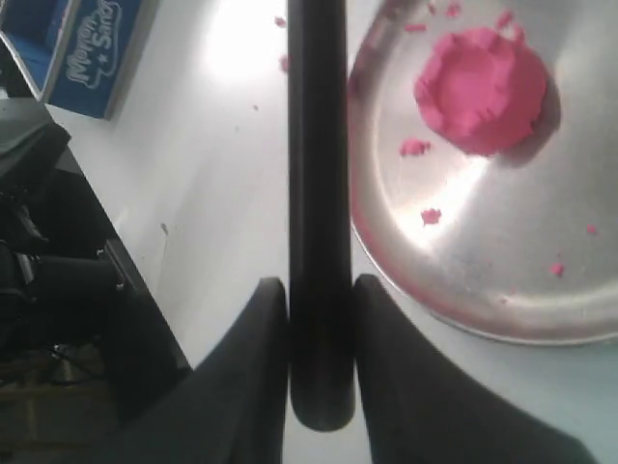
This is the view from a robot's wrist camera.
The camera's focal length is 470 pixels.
- Does this frame include the steel plate? (Y/N)
- Y
- i need the depth for the spot at pixel [283, 20]
No need to be exact.
- 48cm
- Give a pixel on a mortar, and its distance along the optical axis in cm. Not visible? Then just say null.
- null
